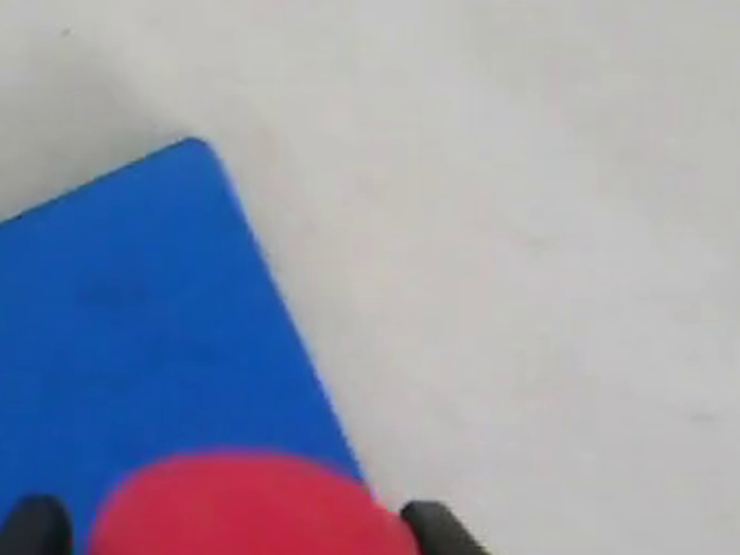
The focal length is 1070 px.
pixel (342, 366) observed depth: 21 centimetres
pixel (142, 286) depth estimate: 19 centimetres
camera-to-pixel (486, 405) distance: 22 centimetres
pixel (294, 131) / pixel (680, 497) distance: 11 centimetres
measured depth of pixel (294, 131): 21 centimetres
